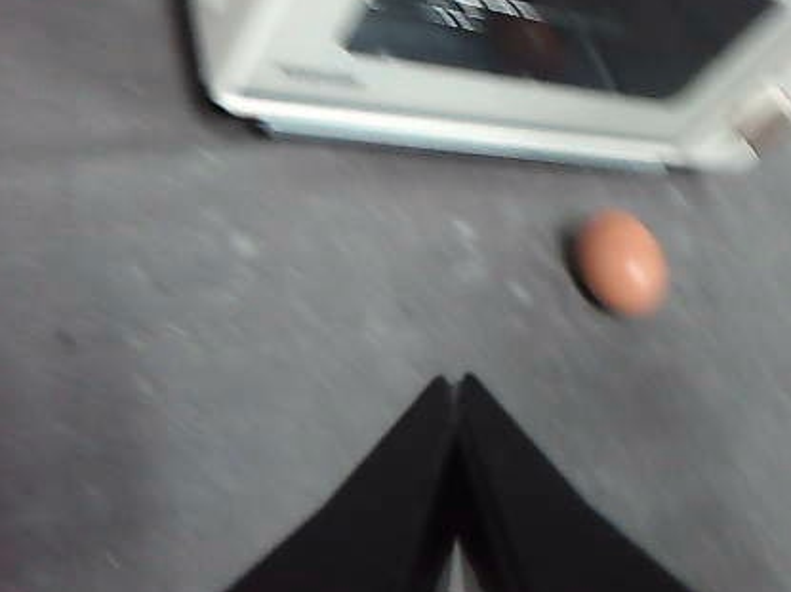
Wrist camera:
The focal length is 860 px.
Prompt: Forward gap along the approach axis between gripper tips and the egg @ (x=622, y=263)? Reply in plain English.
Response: In the pointing direction, the distance still to close between the jaws and the egg @ (x=622, y=263) is 0.319 m.

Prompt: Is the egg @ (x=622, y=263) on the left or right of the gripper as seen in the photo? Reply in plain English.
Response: To center on the egg @ (x=622, y=263), the arm must translate right.

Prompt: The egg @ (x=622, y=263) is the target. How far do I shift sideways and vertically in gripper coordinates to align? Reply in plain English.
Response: The sideways and vertical offset from the gripper's axis to the egg @ (x=622, y=263) is 0.088 m right and 0.129 m down.

